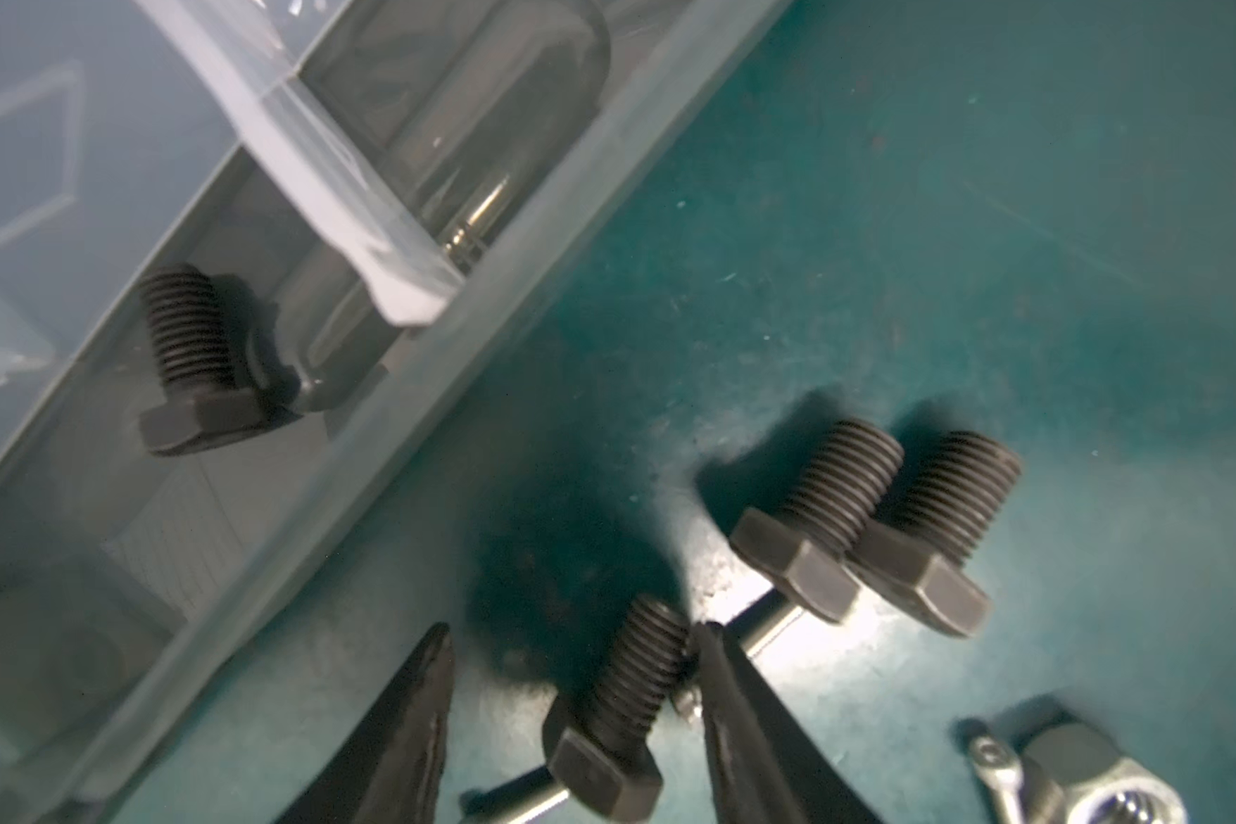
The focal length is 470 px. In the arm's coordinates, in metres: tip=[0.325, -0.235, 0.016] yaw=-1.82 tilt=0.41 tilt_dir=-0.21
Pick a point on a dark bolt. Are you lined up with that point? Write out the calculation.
Dark bolt: pixel (628, 703)
Going straight down, the gripper lands at: (570, 638)
Offset right in the image ≈ 0.012 m
Offset up in the image ≈ -0.007 m
Image right, in the arm's axes = (cos(yaw), sin(yaw)) = (cos(-1.82), sin(-1.82)) = (-0.247, -0.969)
Image up, in the arm's axes = (-sin(yaw), cos(yaw)) = (0.969, -0.247)
Move = offset right × image right + offset up × image up = 0.012 × (-0.247, -0.969) + (-0.007) × (0.969, -0.247) = (-0.010, -0.010) m
Target = tip + move = (0.325, -0.235) + (-0.010, -0.010) = (0.315, -0.245) m
Length of the move = √((-0.010)² + (-0.010)²) = 0.014 m
Lined up (within 0.02 m)? 0.014 < 0.02, so yes
